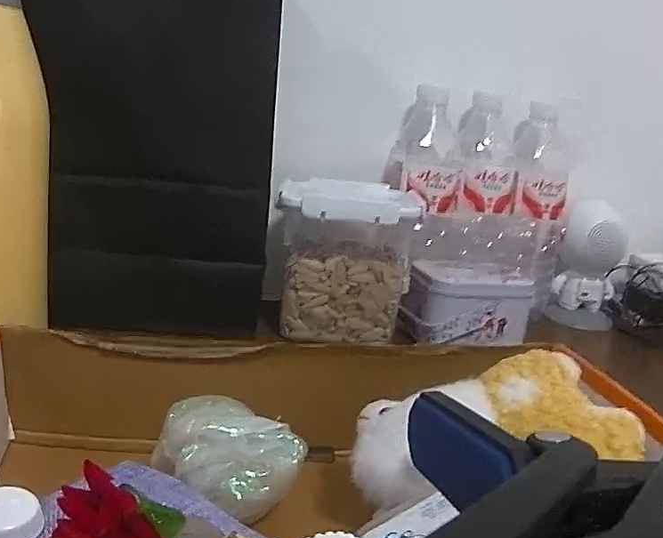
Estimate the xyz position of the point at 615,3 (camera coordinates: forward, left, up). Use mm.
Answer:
(662, -334, 288)

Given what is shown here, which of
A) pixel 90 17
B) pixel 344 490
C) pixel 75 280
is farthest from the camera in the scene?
pixel 75 280

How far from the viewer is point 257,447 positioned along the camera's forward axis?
10.85 inches

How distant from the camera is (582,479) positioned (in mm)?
91

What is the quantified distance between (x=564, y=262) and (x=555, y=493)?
64.5cm

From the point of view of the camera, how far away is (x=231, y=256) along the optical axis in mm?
531

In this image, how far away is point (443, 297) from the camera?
22.12 inches

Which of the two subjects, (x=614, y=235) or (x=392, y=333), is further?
(x=614, y=235)

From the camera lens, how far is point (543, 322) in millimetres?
678

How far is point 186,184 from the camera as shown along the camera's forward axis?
51.2 centimetres

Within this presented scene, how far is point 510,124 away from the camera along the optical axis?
0.670 metres

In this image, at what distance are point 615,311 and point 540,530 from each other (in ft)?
2.259

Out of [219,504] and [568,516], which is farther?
[219,504]

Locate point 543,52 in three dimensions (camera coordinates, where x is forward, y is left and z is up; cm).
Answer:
(65.9, -23.3, 22.3)

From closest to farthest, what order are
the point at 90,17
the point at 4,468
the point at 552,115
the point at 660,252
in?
the point at 4,468 < the point at 90,17 < the point at 552,115 < the point at 660,252

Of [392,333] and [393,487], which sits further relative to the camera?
[392,333]

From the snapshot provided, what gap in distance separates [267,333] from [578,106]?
1.377 feet

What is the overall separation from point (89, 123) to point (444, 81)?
0.351 m

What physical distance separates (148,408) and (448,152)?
1.363 feet

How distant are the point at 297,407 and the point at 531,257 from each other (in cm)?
37.7

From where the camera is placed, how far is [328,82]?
625mm

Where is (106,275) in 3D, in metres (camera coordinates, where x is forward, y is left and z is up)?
(0.516, 0.181, -0.006)

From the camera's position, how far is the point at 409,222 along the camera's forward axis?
53.3 cm
